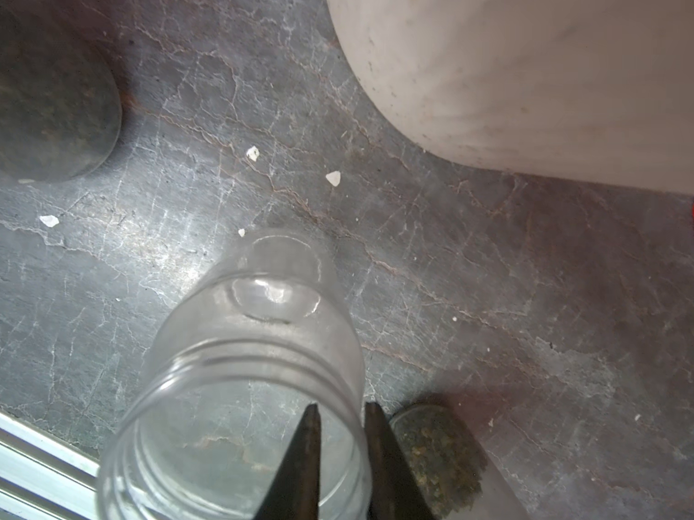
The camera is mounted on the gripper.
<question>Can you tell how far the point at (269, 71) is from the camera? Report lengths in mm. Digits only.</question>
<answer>164</answer>
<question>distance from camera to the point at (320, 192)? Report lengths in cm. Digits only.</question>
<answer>18.5</answer>
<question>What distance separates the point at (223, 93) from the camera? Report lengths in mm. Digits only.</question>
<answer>163</answer>
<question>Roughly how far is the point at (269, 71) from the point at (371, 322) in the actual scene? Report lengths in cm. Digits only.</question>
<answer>15.6</answer>
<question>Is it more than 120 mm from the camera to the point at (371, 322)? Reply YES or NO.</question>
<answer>YES</answer>
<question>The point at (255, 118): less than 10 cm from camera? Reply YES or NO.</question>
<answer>NO</answer>
